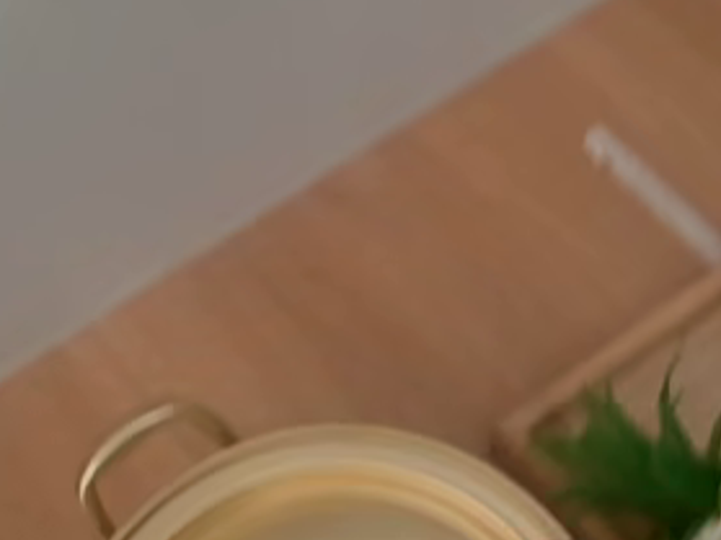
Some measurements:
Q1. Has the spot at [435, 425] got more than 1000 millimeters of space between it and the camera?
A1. No

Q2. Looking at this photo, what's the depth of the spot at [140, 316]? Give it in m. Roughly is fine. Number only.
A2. 0.43

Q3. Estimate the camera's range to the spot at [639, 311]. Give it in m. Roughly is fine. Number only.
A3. 0.42

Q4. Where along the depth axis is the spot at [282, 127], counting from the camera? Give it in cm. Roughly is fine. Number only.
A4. 42

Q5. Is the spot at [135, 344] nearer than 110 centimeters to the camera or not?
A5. Yes

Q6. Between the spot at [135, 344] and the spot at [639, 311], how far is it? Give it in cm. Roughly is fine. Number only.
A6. 21

